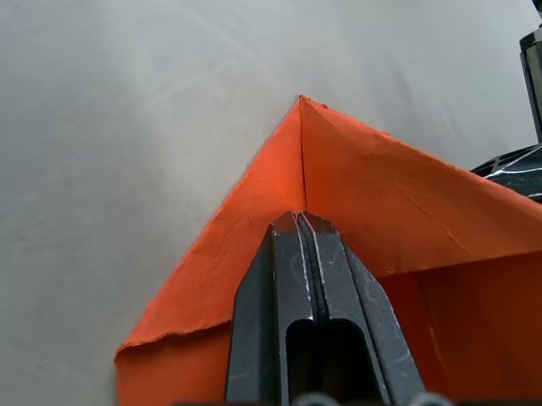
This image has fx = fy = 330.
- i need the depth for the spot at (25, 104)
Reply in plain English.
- Approximately 7.8 cm.
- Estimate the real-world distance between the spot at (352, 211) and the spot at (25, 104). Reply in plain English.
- Approximately 8.8 cm.
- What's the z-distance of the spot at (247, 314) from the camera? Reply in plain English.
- Roughly 6.2 cm from the viewpoint.
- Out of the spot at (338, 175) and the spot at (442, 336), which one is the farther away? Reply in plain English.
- My answer is the spot at (338, 175).
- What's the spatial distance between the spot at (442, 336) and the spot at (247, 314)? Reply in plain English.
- Around 5.5 cm.
